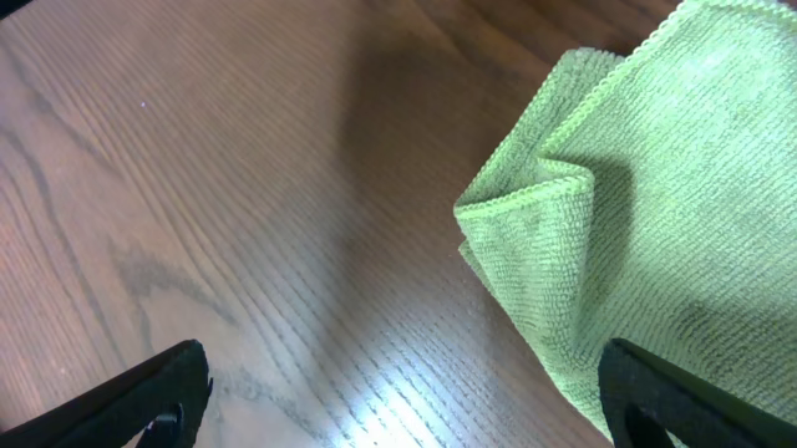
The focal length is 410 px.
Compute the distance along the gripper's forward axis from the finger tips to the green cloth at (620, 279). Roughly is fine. 2 in
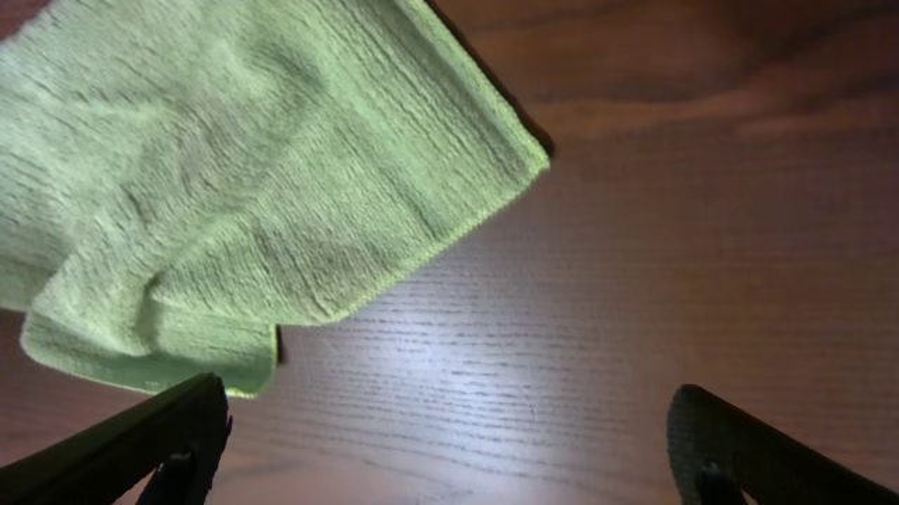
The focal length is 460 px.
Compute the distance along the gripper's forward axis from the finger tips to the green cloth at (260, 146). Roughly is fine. 6 in
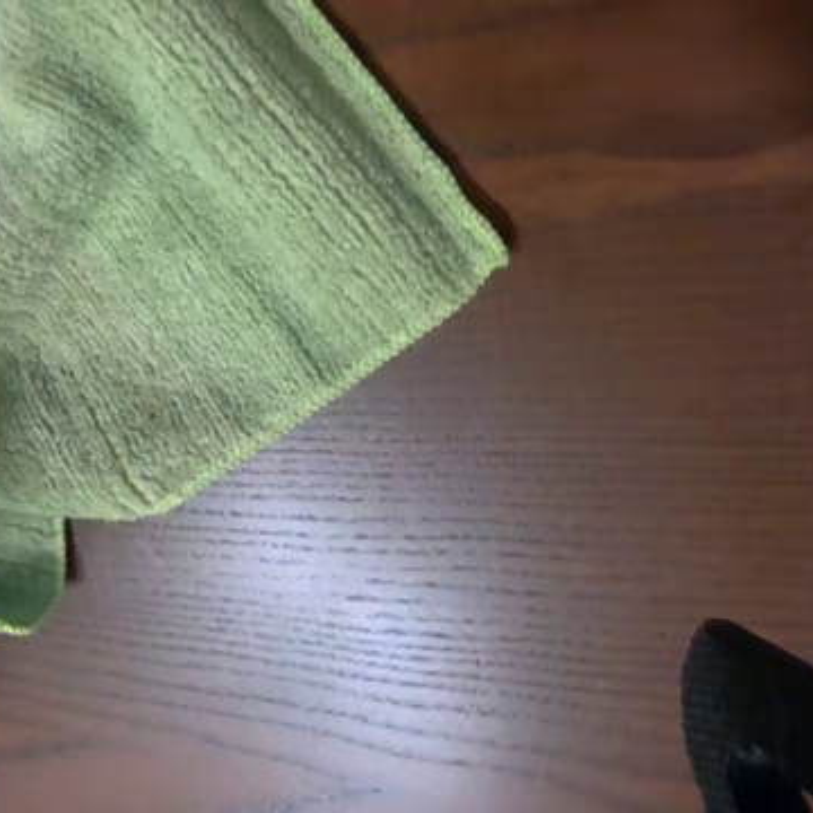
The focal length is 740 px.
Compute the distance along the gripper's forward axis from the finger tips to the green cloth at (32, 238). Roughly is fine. 6 in
